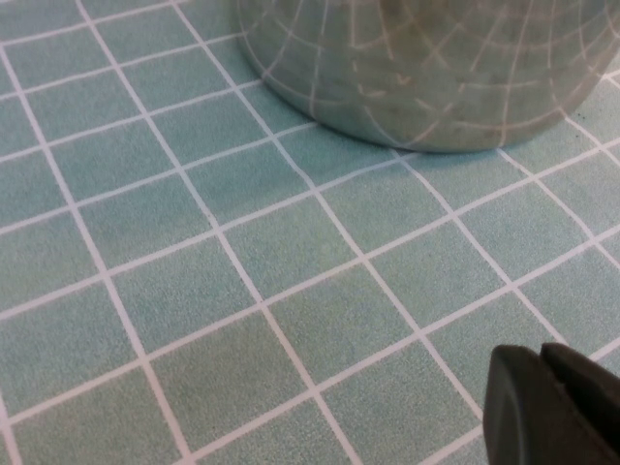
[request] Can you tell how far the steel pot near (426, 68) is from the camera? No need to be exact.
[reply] 10in
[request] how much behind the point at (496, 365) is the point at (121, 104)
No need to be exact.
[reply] 8in
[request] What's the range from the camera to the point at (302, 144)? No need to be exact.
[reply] 12in
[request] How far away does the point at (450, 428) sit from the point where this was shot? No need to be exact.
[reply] 9in
